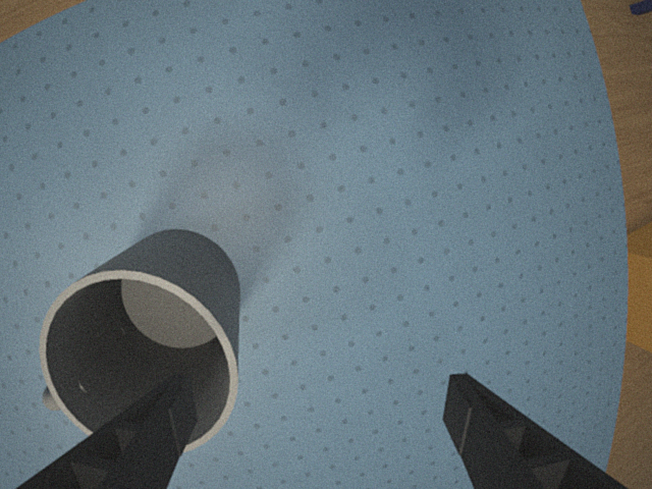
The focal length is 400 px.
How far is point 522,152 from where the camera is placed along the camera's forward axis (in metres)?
0.27

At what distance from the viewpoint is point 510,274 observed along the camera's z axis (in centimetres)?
28.9

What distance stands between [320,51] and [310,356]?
204 mm

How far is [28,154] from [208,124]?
0.13 meters

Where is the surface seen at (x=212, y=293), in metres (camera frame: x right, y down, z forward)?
(-0.045, 0.020, 0.153)

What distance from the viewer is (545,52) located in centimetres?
26.5

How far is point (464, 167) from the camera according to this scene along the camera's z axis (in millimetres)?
266

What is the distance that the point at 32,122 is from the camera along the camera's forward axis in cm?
20.2

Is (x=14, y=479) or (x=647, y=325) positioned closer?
(x=14, y=479)

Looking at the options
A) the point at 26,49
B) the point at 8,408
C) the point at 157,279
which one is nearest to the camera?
the point at 157,279

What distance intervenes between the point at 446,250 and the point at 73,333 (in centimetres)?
23.8

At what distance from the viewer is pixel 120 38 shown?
206 millimetres

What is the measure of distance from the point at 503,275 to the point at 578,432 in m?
0.25

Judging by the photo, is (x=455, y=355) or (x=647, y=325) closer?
(x=455, y=355)

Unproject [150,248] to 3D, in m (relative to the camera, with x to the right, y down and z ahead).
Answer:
(-0.080, 0.002, 0.168)

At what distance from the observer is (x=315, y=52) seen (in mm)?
233

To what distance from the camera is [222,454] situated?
0.27 metres
